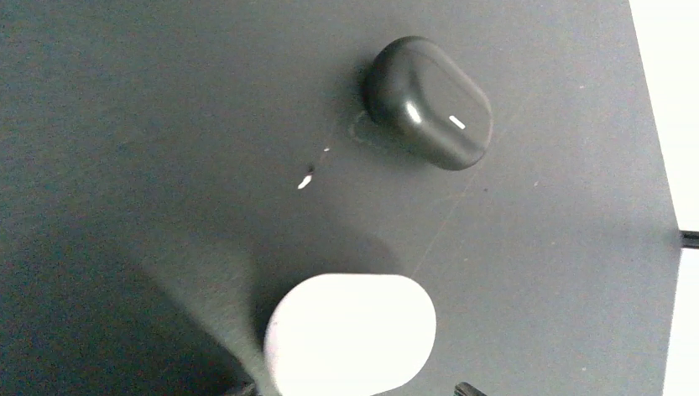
Q: Say whether the spot at pixel [164, 362] is located less than 21cm from the camera that shot this. Reply YES or NO.
A: YES
Q: Say whether the spot at pixel [12, 263] is located less than 4cm from the camera that shot this. Reply YES or NO.
A: NO
Q: Say whether the spot at pixel [398, 31] is located less than 7cm from the camera that shot this. Reply YES or NO.
A: NO
